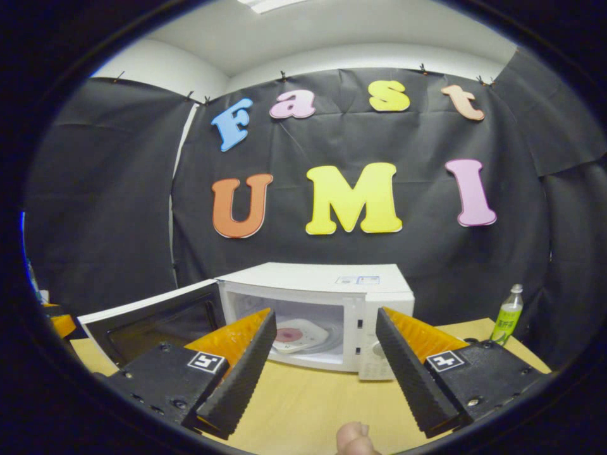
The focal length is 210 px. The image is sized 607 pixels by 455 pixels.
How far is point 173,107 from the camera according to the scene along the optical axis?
80.1 centimetres

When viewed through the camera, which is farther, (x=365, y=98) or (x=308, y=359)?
(x=365, y=98)

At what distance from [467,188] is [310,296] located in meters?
0.69

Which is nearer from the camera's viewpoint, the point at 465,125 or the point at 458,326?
the point at 458,326

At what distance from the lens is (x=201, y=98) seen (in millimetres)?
963

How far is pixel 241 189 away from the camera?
0.84m

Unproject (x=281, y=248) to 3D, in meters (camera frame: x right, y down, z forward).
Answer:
(-0.087, 0.092, 0.773)

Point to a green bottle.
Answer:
[506, 314]

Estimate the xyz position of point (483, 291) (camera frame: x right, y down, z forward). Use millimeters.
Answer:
(685, 278, 510)

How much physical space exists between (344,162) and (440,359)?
76.9 centimetres

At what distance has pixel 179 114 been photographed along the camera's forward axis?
853mm

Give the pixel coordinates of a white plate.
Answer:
(300,335)

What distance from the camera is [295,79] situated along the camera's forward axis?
822 mm

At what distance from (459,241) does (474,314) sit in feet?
1.18

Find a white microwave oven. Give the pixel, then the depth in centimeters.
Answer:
[317,284], 38.5 centimeters

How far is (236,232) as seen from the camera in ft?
2.69

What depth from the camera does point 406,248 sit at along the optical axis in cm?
62.7

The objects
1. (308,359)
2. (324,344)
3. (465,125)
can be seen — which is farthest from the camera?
(465,125)

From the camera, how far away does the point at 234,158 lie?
34.34 inches

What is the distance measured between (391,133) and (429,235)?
476mm
